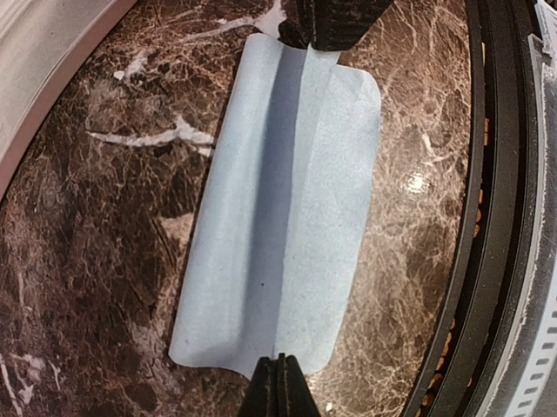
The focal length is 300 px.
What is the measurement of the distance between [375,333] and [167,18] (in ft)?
0.588

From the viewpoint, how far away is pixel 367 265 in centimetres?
12.1

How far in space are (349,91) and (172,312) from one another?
12.2cm

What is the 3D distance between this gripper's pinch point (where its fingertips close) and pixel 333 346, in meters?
0.036

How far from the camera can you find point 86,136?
11.7 centimetres

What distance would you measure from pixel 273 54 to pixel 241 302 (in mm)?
106

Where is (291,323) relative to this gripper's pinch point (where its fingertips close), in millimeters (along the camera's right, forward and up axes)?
(6, 25, 7)

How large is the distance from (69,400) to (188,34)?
197 millimetres

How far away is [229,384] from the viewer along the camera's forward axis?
0.380 feet

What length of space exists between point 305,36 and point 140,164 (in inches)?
3.27

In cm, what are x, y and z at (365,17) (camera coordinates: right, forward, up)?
(3.2, 8.2, 6.4)

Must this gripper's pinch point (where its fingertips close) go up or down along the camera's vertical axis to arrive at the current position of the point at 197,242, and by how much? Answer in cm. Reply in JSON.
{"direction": "up", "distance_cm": 4.1}

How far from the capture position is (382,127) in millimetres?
124

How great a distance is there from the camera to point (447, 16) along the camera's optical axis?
0.427 feet

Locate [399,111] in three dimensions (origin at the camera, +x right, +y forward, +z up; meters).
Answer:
(0.059, 0.125, 0.045)

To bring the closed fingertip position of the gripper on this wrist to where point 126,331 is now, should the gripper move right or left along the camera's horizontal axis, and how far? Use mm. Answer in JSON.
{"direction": "left", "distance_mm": 67}

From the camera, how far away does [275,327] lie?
0.111 m

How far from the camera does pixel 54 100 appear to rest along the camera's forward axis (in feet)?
0.369

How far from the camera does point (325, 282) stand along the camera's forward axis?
0.119 m

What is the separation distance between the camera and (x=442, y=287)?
0.403 ft

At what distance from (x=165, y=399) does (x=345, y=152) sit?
138 mm

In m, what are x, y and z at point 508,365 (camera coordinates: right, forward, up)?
(0.138, 0.118, -0.091)
